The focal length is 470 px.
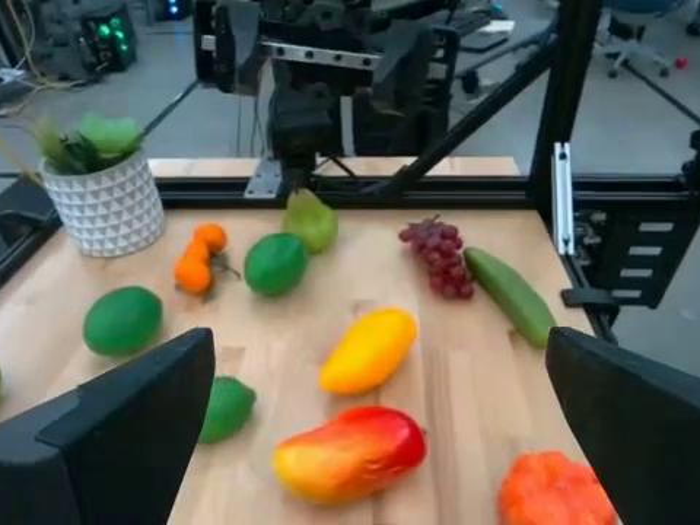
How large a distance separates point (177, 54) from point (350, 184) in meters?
4.891

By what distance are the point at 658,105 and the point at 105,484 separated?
4.133 metres

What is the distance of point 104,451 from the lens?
0.204 feet

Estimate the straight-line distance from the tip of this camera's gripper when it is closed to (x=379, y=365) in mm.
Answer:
334

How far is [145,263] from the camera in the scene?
0.632m

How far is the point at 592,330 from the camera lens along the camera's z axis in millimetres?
509

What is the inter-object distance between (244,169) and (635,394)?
80.3 centimetres

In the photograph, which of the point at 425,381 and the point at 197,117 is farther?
the point at 197,117

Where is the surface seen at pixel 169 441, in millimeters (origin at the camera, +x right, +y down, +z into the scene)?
(-31, 31, 81)

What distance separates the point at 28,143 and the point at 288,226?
3416 mm

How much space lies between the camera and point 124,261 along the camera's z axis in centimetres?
63.6

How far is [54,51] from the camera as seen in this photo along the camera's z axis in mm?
4086

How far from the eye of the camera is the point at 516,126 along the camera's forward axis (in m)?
3.111

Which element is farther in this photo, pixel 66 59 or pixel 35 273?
pixel 66 59

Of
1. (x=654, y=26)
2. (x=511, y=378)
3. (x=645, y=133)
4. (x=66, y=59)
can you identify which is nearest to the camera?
(x=511, y=378)

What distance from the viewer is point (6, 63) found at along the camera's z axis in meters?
4.039

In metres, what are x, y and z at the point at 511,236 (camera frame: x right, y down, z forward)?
(0.220, -0.035, 0.649)

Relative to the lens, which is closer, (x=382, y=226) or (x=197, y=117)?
(x=382, y=226)

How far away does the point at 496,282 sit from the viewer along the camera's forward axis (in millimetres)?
534

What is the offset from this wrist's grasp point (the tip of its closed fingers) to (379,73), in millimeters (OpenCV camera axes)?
(9, -128, 162)

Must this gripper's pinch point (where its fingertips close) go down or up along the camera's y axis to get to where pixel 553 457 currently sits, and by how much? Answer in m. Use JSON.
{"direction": "down", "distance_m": 0.121}

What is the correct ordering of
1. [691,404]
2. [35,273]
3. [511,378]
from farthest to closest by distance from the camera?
[35,273] > [511,378] > [691,404]

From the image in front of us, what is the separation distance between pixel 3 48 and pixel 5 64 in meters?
0.132

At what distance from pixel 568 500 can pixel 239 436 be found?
0.874 feet

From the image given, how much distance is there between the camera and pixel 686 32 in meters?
4.619

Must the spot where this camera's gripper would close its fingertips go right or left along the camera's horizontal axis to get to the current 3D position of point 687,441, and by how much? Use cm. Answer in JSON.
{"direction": "right", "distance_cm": 4.1}

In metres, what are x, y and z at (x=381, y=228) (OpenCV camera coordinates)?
(0.044, -0.049, 0.677)
